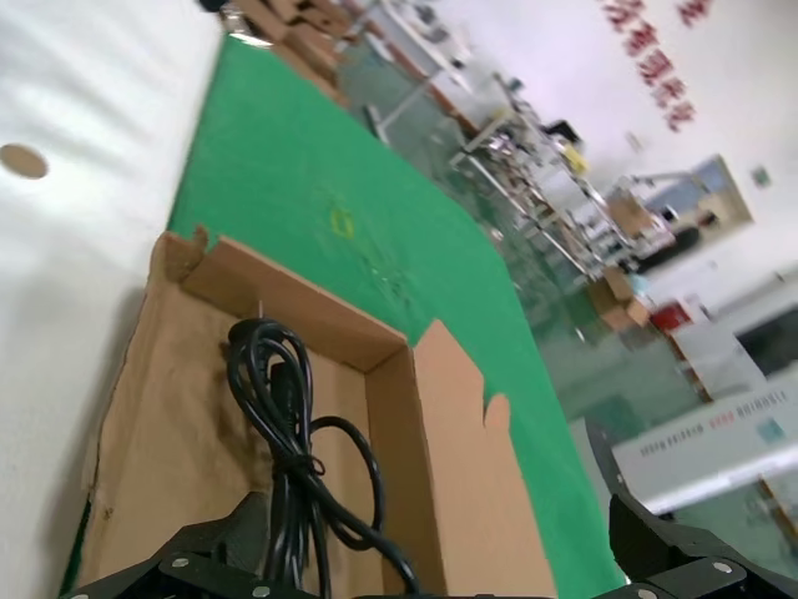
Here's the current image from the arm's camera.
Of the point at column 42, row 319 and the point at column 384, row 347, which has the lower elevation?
The point at column 42, row 319 is lower.
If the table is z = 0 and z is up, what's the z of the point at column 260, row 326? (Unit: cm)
It's 4.1cm up.
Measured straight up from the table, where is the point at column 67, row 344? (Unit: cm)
It's 0.0cm up.
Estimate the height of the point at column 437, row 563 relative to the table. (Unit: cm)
It's 4.5cm up.
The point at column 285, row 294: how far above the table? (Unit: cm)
Its height is 4.3cm.
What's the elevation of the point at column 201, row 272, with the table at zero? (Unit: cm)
Its height is 2.9cm.
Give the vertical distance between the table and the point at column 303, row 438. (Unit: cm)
It's 3.7cm up.
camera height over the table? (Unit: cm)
It's 25.7cm up.
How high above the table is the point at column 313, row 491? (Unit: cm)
It's 4.3cm up.
